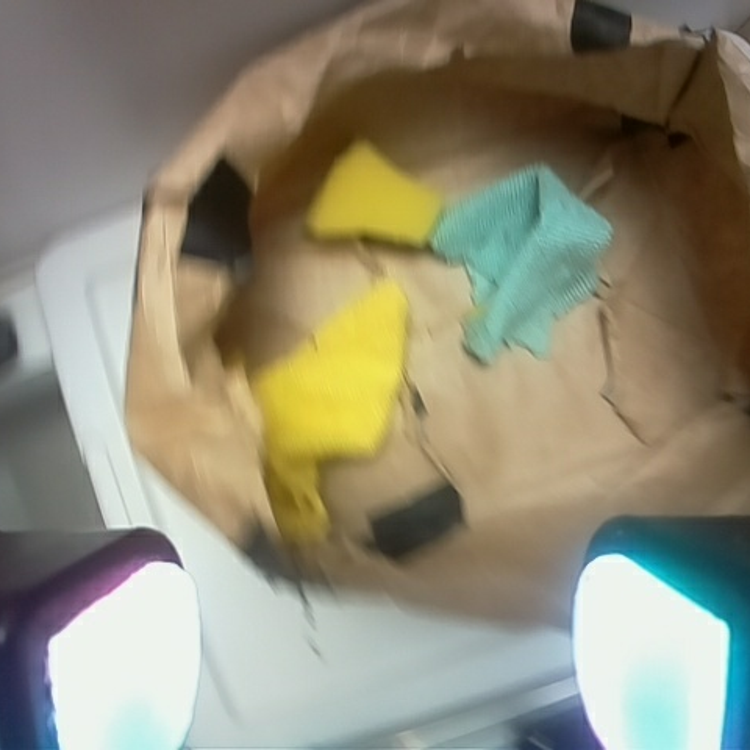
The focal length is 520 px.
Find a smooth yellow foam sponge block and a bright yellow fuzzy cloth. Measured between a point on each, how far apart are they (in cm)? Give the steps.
Smooth yellow foam sponge block: pixel (366, 197), depth ≈ 23.2 cm
Bright yellow fuzzy cloth: pixel (336, 383), depth ≈ 24.0 cm
Offset across the image ≈ 8.5 cm
Depth offset = 24.0 − 23.2 = 0.8 cm
Total distance = √(offset across the image² + depth offset²) = √(8.5² + 0.8²) = 8.5 cm
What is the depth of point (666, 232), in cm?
24.4
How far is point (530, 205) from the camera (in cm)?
22.8
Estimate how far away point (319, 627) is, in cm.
26.0
